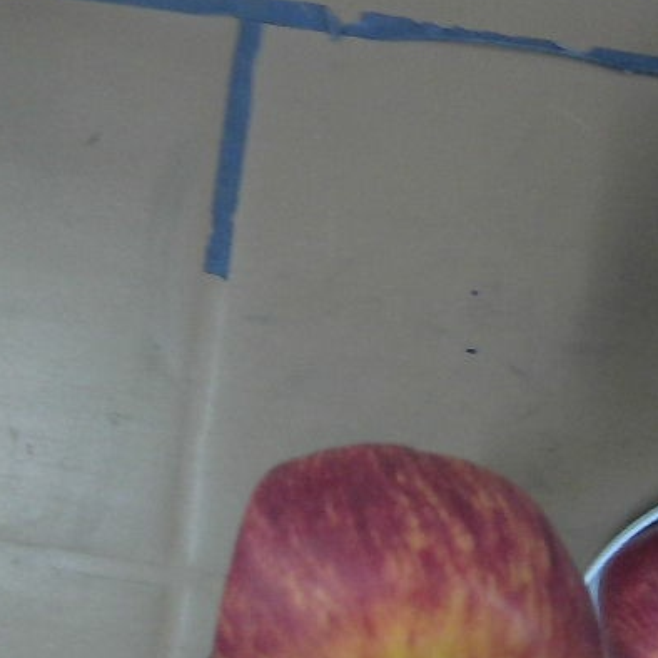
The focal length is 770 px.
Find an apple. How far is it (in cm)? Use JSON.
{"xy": [406, 628], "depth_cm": 10.2}
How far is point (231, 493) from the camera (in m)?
0.33
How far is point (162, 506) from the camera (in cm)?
33.5
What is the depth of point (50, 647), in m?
0.35
